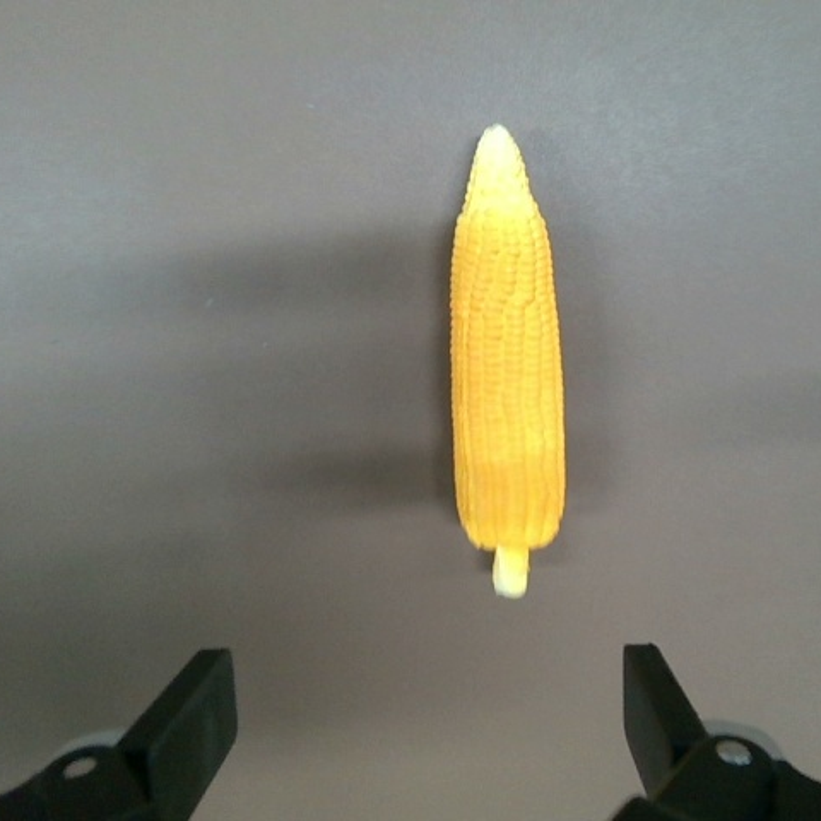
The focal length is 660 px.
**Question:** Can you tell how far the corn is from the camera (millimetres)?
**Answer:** 269

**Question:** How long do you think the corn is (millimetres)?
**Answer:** 208

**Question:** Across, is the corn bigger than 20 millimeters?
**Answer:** yes

